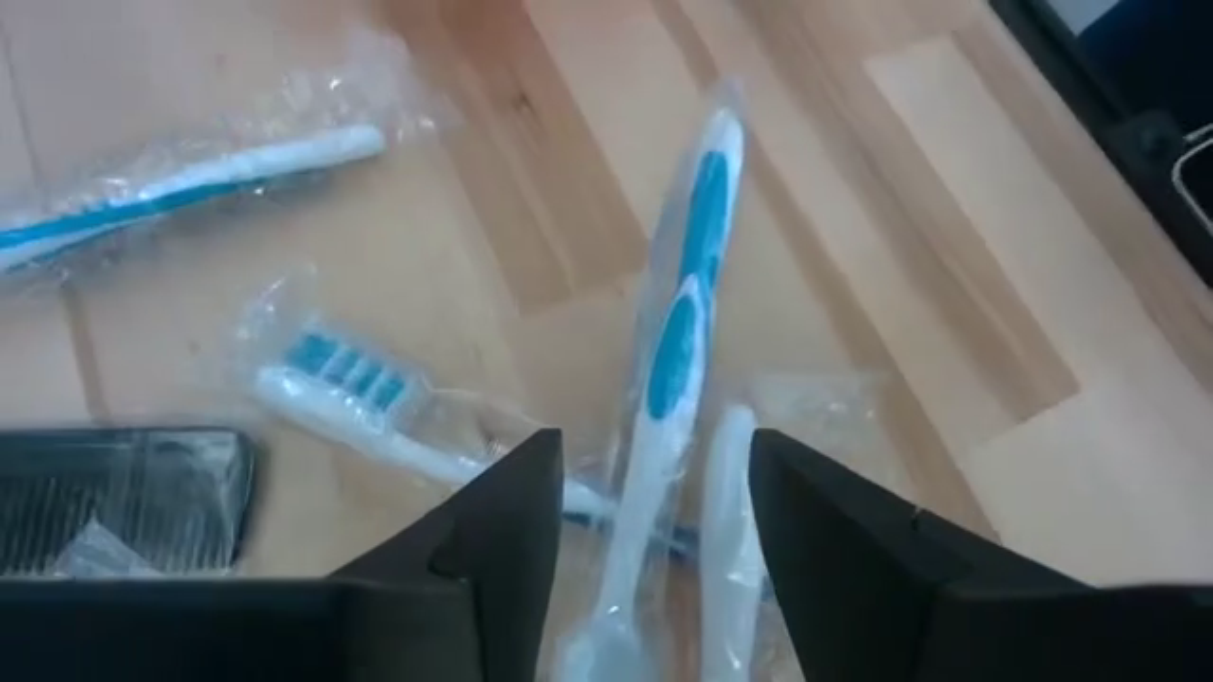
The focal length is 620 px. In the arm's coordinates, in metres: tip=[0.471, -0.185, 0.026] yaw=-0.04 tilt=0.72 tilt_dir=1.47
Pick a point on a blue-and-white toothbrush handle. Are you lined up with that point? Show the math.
Blue-and-white toothbrush handle: at (635, 571)
Where the gripper would land if lowered vertically: (655, 470)
Gap right in the picture ≈ -0.004 m
Gap up in the picture ≈ -0.020 m
Picture right, in the arm's axes = (cos(yaw), sin(yaw)) = (cos(-0.04), sin(-0.04)) = (0.999, -0.040)
Picture up, in the arm's axes = (-sin(yaw), cos(yaw)) = (0.040, 0.999)
Move = gap right · picture right + gap up · picture up = -0.004 · (0.999, -0.040) + (-0.020) · (0.040, 0.999) = (-0.005, -0.020) m
Goal = tip + move = (0.471, -0.185) + (-0.005, -0.020) = (0.466, -0.205) m
Distance to move = √((-0.005)² + (-0.020)²) = 0.021 m
Lined up (within 0.02 m)? 0.021 ≥ 0.02, so no
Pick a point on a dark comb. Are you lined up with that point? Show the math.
Dark comb: at (114, 497)
Where the gripper would land if lowered vertically: (655, 470)
Gap right in the picture ≈ -0.114 m
Gap up in the picture ≈ -0.006 m
Picture right, in the arm's axes = (cos(yaw), sin(yaw)) = (cos(-0.04), sin(-0.04)) = (0.999, -0.040)
Picture up, in the arm's axes = (-sin(yaw), cos(yaw)) = (0.040, 0.999)
Move = gap right · picture right + gap up · picture up = -0.114 · (0.999, -0.040) + (-0.006) · (0.040, 0.999) = (-0.114, -0.001) m
Goal = tip + move = (0.471, -0.185) + (-0.114, -0.001) = (0.357, -0.186) m
Distance to move = √((-0.114)² + (-0.001)²) = 0.114 m
Lined up (within 0.02 m)? 0.114 ≥ 0.02, so no
